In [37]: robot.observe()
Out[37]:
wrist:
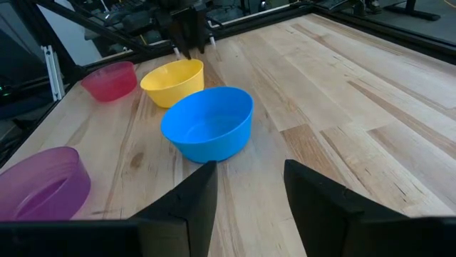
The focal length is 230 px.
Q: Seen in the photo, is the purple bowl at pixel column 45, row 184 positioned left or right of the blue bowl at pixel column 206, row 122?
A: left
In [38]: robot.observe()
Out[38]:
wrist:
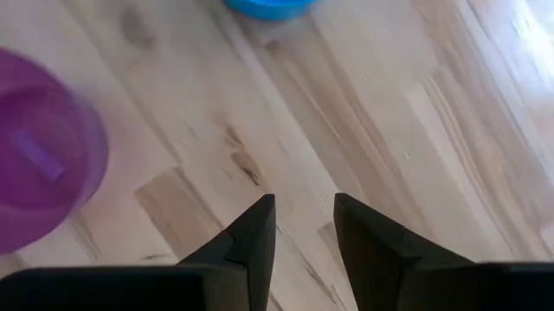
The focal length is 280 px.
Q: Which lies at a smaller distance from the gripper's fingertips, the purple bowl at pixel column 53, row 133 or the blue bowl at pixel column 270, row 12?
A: the blue bowl
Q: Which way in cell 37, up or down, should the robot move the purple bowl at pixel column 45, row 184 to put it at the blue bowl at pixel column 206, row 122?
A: up
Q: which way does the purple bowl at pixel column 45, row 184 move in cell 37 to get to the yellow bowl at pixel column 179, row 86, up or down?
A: up
